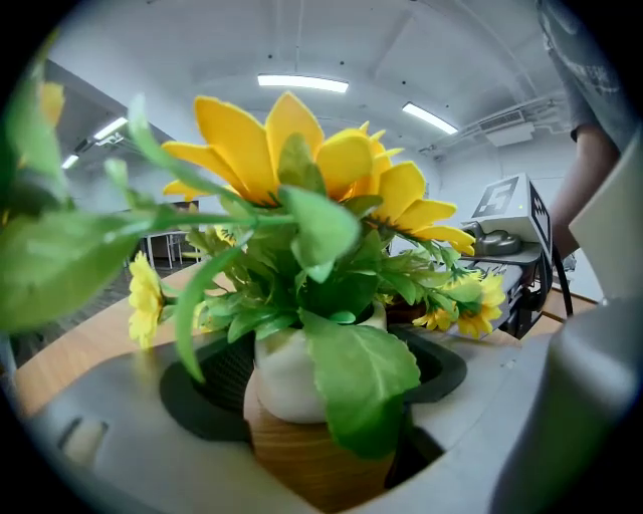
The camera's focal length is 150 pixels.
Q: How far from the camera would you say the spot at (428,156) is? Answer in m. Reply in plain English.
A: Its depth is about 3.20 m.
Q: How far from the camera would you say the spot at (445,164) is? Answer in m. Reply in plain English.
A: Its depth is about 3.14 m.
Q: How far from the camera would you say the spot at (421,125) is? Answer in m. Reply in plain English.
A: Its depth is about 2.39 m.
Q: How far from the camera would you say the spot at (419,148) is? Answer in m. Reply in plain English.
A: Its depth is about 2.98 m.
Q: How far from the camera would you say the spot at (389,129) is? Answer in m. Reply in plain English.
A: Its depth is about 2.56 m.
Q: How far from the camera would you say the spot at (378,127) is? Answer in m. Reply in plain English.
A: Its depth is about 2.54 m.
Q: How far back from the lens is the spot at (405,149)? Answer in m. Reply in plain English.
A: 3.05 m, roughly.
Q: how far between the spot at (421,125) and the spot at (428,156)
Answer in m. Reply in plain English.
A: It comes to 1.09 m.
